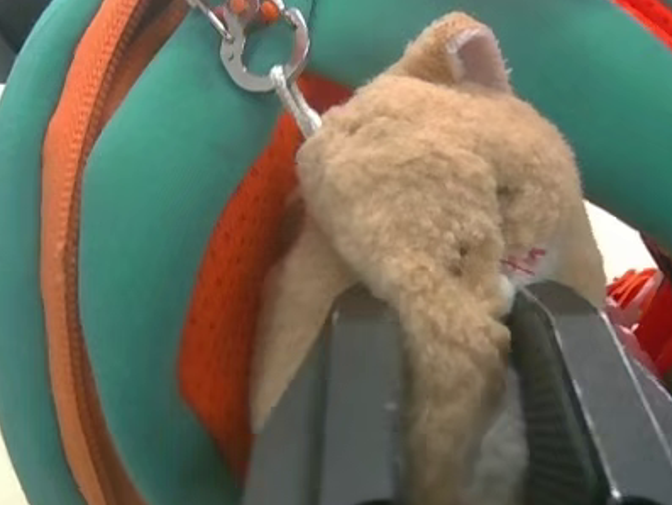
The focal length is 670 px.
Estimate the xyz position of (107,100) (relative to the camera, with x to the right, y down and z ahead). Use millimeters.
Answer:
(-37, -24, 109)

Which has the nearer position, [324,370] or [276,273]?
[324,370]

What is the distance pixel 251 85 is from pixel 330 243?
1.22 inches

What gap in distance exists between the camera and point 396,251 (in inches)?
3.15

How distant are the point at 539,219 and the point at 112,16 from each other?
0.07m

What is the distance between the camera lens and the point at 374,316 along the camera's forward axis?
75 mm

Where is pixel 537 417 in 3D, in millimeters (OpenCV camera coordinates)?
(22, 18, 71)

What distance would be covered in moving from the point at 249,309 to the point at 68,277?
2.9cm

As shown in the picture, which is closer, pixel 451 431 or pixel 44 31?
pixel 451 431

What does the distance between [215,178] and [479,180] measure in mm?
40

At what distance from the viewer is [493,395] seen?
0.250 feet

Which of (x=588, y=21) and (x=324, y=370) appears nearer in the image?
(x=324, y=370)

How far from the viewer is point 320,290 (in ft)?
0.30

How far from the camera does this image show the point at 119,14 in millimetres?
109

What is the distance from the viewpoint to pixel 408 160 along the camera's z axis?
8.4cm

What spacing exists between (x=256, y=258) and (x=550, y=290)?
4.5 cm

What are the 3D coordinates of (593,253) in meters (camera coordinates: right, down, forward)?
(0.040, 0.000, 0.102)

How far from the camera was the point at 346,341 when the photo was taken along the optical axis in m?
0.07

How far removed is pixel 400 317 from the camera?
77 millimetres

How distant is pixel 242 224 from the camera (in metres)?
0.10

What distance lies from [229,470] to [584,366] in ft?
0.21
